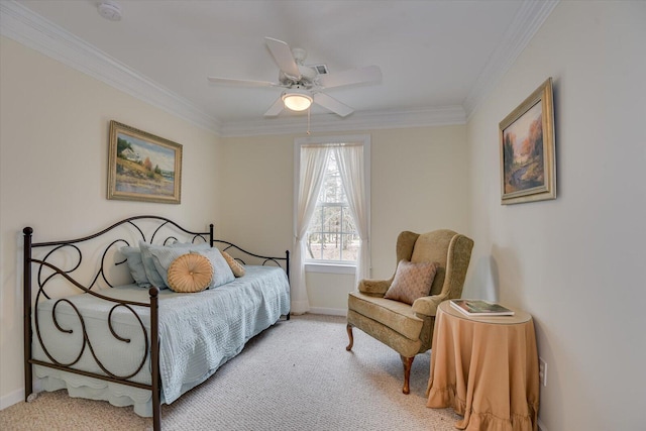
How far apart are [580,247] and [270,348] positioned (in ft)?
8.24

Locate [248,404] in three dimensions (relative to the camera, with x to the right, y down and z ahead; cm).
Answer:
(-50, 126, 205)

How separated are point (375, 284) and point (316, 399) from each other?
114 centimetres

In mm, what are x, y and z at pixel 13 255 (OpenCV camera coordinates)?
(-1998, 261, 1983)

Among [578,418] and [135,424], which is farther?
[135,424]

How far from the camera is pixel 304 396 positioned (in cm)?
215

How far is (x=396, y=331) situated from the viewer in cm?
229

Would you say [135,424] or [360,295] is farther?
[360,295]

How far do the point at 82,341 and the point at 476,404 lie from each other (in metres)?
2.41

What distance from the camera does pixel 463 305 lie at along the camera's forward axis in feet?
6.63

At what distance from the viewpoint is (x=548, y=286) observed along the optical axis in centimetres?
171

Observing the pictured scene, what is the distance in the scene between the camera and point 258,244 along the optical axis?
4133mm

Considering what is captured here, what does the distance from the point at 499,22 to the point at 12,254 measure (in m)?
3.52

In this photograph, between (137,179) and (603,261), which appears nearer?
(603,261)

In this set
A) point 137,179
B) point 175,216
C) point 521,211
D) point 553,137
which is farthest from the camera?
point 175,216

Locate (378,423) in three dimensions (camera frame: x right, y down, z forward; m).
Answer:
(0.34, 1.27, 1.87)

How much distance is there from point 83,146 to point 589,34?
3.26 meters

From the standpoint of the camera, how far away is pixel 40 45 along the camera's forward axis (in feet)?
6.89

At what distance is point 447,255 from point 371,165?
64.4 inches

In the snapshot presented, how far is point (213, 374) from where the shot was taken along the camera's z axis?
2.43m

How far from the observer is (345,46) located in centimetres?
231

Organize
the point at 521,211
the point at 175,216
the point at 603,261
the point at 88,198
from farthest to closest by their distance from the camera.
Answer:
the point at 175,216 → the point at 88,198 → the point at 521,211 → the point at 603,261

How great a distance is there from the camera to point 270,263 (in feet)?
13.4
